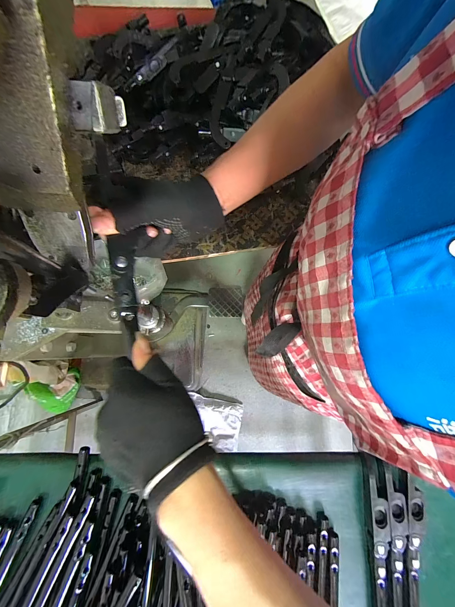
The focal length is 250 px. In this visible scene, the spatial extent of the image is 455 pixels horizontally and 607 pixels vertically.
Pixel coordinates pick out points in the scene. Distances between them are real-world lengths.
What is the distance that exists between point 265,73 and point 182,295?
33.52 inches

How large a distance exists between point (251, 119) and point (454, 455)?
0.61 m

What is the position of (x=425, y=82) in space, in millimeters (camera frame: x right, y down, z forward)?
(104, -116, 132)

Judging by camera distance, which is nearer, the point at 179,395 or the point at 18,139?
the point at 18,139

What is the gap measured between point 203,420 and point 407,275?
111.7 cm

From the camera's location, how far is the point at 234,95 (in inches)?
19.93

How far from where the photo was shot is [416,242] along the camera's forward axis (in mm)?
128

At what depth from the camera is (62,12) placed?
0.330ft

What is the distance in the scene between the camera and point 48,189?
136mm

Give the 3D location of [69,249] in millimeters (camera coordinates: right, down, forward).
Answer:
(-111, -37, 173)

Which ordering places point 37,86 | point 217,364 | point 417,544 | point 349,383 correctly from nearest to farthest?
point 37,86 < point 349,383 < point 417,544 < point 217,364

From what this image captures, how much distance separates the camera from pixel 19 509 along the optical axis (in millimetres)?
405

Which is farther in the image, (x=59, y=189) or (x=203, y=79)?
(x=203, y=79)

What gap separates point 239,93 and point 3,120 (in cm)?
53.3

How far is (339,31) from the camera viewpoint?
466mm

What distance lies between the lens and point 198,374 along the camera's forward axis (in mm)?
1157

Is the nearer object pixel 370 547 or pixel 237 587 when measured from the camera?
pixel 237 587

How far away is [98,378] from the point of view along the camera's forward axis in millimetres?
1095

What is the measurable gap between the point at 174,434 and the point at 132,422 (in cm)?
3.3

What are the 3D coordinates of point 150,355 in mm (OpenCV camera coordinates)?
(-69, 47, 219)

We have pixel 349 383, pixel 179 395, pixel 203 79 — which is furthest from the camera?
pixel 203 79

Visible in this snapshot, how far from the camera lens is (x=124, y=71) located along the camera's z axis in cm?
53.8

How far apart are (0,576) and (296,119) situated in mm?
745
